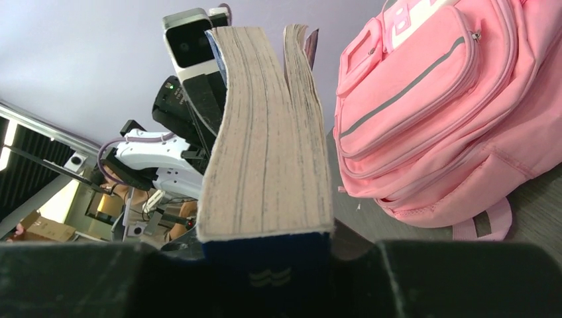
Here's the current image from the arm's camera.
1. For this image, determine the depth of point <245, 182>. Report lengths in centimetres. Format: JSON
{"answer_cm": 6.7}
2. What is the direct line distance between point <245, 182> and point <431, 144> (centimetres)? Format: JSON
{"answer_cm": 30.3}
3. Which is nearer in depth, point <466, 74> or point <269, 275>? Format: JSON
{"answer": "point <269, 275>"}
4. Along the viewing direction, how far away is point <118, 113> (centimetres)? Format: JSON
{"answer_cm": 81.0}
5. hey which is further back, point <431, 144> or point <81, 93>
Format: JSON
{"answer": "point <81, 93>"}
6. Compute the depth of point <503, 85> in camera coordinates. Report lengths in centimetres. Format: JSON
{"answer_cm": 27.6}
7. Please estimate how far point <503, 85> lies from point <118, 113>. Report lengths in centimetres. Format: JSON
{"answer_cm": 86.7}
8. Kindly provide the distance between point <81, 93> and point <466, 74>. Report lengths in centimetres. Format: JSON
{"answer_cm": 89.3}
